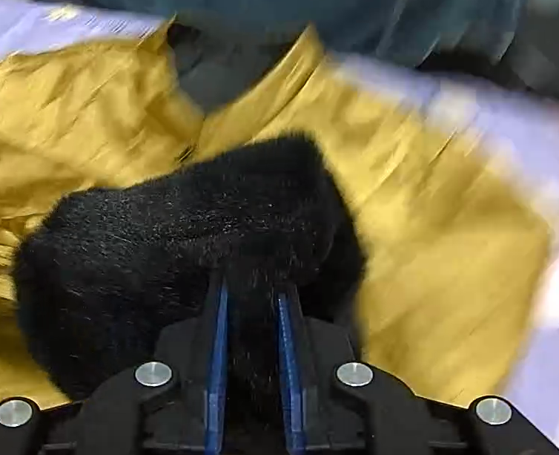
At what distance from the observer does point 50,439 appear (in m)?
0.07

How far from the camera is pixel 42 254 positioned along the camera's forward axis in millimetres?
132

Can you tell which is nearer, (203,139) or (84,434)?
(84,434)

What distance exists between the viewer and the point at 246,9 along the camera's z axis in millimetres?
889

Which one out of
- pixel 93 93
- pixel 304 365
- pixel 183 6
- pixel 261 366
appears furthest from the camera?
pixel 183 6

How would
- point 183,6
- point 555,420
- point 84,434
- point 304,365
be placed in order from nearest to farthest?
point 84,434 < point 304,365 < point 555,420 < point 183,6

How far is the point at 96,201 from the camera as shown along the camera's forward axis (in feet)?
0.47

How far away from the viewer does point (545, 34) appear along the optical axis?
804 mm

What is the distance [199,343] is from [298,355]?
20 mm

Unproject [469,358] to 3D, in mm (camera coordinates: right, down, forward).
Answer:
(96, 68, 210)

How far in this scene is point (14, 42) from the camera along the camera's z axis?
36.6 centimetres

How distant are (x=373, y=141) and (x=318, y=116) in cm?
4.0

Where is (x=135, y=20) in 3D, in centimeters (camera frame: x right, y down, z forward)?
(-13.9, -19.8, 39.3)

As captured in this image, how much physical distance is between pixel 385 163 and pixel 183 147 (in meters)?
0.14

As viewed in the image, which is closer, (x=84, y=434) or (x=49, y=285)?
(x=84, y=434)

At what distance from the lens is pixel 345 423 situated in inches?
2.95

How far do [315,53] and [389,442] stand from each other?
11.61 inches

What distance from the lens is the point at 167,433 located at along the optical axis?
0.07m

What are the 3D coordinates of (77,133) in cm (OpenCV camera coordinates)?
(-14.5, -6.5, 29.9)

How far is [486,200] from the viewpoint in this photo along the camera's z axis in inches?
10.13

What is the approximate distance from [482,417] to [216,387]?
49mm

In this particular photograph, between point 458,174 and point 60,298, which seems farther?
point 458,174

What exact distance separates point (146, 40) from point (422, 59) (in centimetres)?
61.1
